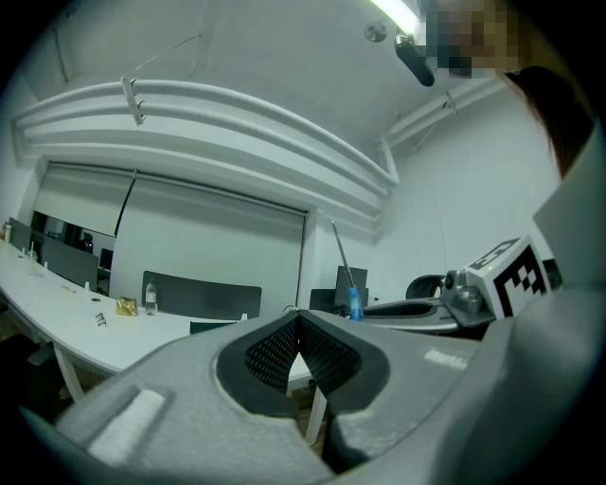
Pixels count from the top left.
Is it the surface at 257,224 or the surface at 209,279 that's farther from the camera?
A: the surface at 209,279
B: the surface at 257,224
B
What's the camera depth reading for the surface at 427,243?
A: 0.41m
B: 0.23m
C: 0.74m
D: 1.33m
D
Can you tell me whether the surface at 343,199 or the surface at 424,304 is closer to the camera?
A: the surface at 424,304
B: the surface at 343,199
A
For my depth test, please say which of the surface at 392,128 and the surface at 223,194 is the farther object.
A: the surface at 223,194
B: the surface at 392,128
B
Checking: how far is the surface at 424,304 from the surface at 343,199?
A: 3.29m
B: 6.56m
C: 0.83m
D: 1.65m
D
